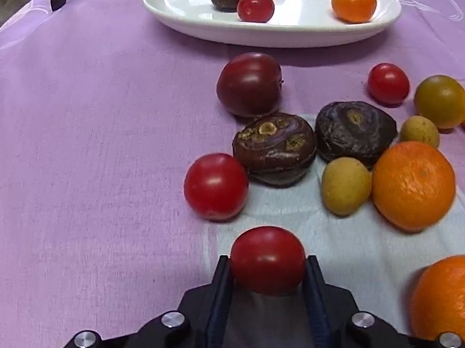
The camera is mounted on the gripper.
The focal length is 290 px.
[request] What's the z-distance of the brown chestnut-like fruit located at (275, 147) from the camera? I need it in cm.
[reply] 13.8 centimeters
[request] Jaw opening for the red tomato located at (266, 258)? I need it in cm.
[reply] 3.0 centimeters
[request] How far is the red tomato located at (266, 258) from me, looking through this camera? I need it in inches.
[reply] 4.3 inches
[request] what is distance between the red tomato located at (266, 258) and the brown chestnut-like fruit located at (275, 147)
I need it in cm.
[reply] 5.5 centimeters
